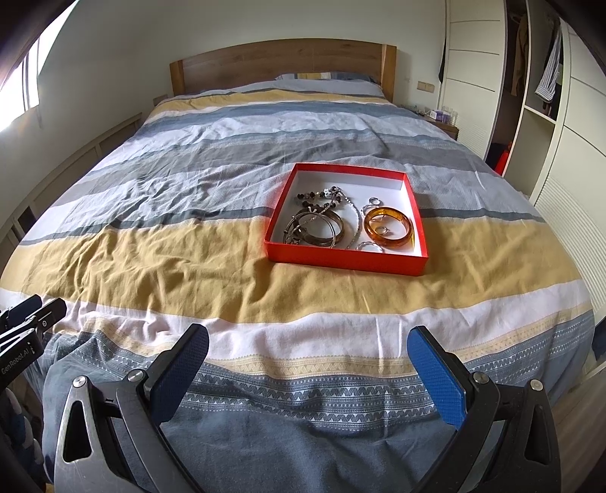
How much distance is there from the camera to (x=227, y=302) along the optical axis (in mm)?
246

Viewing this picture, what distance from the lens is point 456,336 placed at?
0.21 metres

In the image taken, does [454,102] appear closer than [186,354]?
No

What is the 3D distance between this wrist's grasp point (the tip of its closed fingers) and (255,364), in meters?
0.09

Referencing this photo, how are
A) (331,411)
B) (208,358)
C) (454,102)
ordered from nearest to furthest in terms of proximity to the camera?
1. (331,411)
2. (208,358)
3. (454,102)

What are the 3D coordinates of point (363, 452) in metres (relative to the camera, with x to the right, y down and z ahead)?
(0.043, 0.152, 0.132)

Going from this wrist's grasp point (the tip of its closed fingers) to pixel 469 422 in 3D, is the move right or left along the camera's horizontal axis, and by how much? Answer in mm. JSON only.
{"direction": "right", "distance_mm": 44}

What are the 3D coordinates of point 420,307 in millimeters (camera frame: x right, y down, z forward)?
(126, 55, 238)

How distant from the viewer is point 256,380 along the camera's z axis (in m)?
0.17

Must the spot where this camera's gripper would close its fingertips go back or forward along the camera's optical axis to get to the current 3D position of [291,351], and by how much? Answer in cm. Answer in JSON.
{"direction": "forward", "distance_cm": 7.1}

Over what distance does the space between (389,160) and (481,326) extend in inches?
16.01

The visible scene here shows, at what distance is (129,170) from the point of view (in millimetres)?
549

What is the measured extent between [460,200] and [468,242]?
0.417 feet

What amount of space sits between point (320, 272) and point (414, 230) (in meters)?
0.16

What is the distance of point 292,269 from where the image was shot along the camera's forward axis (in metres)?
0.29

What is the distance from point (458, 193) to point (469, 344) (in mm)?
333

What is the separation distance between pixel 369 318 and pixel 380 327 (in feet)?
0.05

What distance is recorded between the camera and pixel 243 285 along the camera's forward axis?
0.863 ft

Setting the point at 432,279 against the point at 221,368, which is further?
the point at 432,279

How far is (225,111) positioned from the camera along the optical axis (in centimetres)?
102.6

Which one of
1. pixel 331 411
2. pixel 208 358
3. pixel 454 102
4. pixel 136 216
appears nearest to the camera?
pixel 331 411

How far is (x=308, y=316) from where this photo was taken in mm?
226

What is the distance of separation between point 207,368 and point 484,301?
0.32m

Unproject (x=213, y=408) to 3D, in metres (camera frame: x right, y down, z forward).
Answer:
(-0.080, 0.126, 0.156)

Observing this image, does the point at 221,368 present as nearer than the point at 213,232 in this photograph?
Yes

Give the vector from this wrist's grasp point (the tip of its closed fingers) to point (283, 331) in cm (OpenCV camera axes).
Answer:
(-2.5, 3.2, 8.3)

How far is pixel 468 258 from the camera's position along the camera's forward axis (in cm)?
29.0
